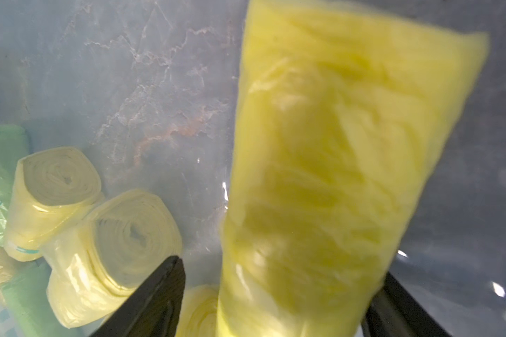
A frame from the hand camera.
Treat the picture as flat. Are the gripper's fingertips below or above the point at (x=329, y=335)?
Above.

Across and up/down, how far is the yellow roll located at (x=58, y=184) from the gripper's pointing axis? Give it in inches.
Left 6.4 in; down 0.8 in.

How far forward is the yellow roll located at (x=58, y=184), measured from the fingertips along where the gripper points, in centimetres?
Approximately 8.4 cm.

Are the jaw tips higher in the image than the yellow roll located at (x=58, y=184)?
No.

